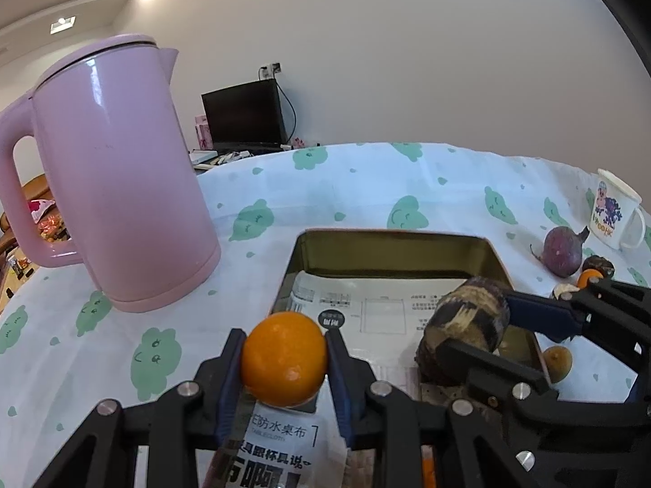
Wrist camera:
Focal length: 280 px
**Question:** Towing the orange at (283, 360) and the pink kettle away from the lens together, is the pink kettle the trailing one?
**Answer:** no

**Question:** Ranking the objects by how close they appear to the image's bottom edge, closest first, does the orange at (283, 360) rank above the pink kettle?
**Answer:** yes

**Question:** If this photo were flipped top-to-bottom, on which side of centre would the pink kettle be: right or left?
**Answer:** left

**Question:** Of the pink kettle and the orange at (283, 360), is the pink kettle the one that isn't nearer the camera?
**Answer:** yes

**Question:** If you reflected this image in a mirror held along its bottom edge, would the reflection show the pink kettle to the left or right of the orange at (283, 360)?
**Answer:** left

